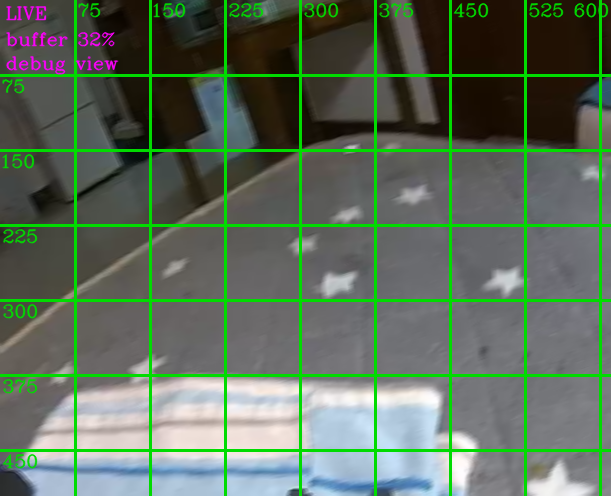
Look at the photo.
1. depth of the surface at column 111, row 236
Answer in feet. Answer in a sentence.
The z-distance from the camera to the surface at column 111, row 236 is 9.4 ft.
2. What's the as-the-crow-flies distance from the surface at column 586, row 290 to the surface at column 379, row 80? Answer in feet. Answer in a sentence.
The 3D distance between the surface at column 586, row 290 and the surface at column 379, row 80 comes to 7.8 ft.
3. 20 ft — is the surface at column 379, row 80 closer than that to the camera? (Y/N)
Y
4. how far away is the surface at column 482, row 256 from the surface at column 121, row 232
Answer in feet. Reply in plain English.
Straight-line distance, the surface at column 121, row 232 to the surface at column 482, row 256: 9.1 ft.
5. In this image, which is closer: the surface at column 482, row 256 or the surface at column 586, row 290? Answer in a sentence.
The nearer to the camera, of the surface at column 482, row 256 and the surface at column 586, row 290, is the surface at column 586, row 290.
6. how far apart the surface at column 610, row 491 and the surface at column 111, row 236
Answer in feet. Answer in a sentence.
Between the surface at column 610, row 491 and the surface at column 111, row 236, the distance is 9.7 ft.
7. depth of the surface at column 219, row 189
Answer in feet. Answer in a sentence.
Measured from the camera, the surface at column 219, row 189 is 9.4 ft away.
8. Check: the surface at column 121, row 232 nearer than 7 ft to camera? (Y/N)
N
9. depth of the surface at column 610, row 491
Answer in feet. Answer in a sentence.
From the lens, the surface at column 610, row 491 is about 0.5 ft away.
